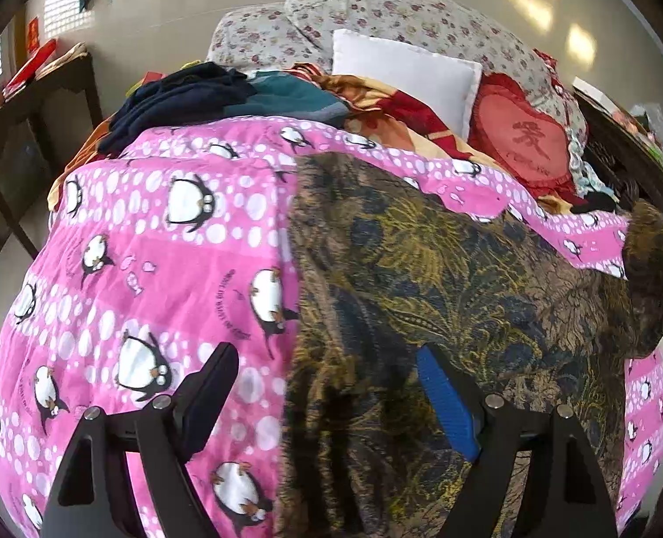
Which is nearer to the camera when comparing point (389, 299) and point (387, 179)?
point (389, 299)

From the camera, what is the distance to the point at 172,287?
186mm

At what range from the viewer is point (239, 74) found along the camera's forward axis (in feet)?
1.565

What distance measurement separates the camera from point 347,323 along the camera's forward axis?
16.6cm

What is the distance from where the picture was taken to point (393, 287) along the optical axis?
7.67 inches

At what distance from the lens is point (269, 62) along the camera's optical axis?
0.576 meters

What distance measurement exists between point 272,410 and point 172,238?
160mm

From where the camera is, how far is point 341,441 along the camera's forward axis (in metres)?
0.136

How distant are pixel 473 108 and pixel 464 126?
7.9 centimetres

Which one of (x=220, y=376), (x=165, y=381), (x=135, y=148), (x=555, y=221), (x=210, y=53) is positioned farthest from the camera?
(x=210, y=53)

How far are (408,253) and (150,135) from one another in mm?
403

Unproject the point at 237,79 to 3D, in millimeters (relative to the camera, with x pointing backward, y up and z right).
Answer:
(-430, 387, -190)

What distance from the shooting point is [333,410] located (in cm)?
14.4

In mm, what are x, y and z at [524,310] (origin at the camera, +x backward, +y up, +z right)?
(-184, -34, 162)

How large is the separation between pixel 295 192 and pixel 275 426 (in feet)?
0.537

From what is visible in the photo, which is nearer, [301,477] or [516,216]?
[301,477]

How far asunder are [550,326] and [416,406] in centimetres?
14.4

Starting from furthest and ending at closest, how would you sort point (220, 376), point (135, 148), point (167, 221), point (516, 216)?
point (516, 216) > point (135, 148) > point (167, 221) > point (220, 376)

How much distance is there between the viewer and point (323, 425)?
13.8cm

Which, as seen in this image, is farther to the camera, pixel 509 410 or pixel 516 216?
pixel 516 216

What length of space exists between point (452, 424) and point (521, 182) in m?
0.737

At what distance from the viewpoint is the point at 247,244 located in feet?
0.652

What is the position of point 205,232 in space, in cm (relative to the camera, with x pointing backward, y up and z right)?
(-20.3, 3.0, -10.2)
